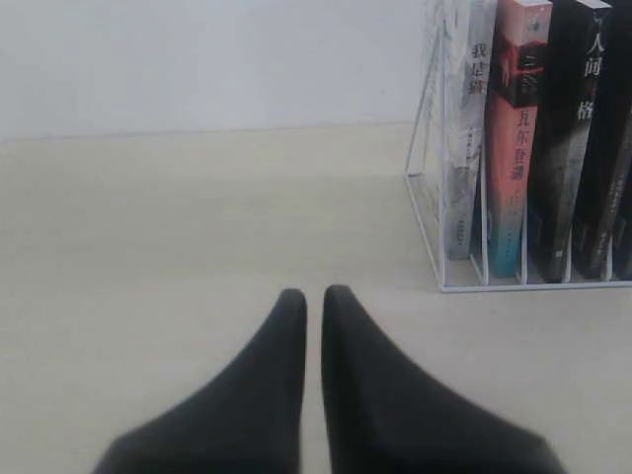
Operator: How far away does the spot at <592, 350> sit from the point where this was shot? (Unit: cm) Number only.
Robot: 33.8
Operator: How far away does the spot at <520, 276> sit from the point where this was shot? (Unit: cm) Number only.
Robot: 39.2
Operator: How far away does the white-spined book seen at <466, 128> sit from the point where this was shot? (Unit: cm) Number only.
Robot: 35.6
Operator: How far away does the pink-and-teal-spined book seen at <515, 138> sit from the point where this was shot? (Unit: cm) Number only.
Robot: 33.3
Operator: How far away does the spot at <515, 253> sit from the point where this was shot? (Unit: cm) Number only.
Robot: 38.8
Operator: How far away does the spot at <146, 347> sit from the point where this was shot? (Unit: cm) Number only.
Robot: 36.1
